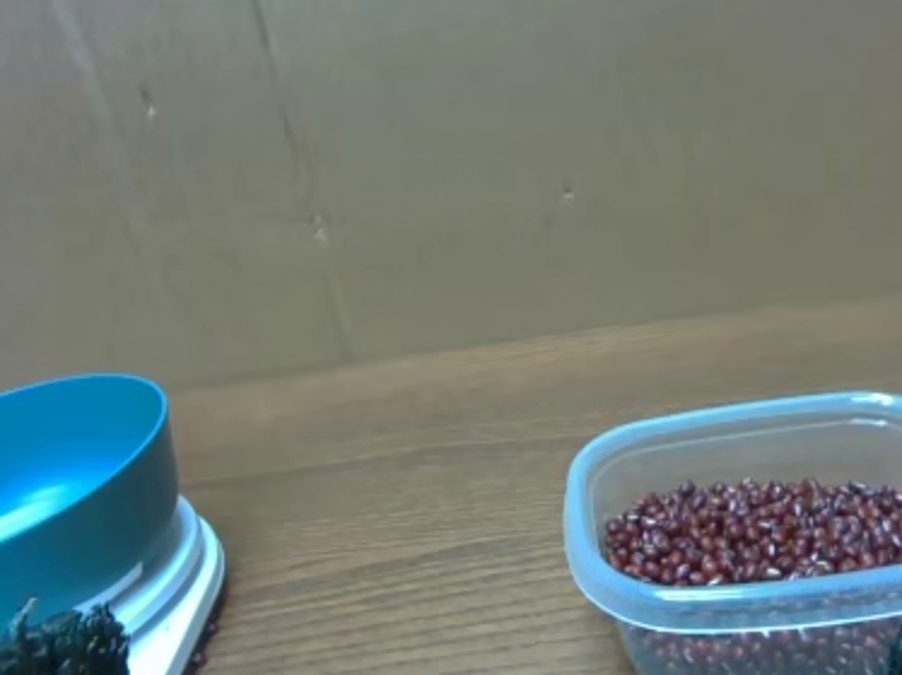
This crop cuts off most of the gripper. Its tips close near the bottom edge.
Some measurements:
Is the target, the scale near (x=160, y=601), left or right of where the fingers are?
Left.
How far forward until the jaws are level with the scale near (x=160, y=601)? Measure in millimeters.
203 millimeters.
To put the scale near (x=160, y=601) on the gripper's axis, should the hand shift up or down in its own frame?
Down.
